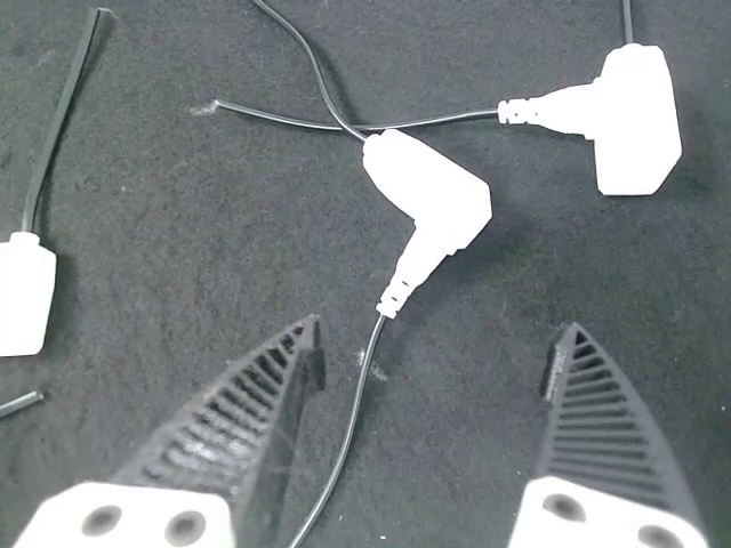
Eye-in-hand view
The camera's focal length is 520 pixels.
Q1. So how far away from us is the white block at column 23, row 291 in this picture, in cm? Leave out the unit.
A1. 23.5

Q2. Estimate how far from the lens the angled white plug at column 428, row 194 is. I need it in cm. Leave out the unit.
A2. 19.7

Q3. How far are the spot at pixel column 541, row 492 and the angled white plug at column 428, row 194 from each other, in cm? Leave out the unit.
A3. 13.0

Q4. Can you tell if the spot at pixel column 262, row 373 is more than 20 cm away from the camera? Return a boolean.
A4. False

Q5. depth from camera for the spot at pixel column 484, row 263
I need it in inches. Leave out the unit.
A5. 8.1

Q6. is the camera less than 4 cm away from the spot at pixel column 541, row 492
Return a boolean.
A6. False

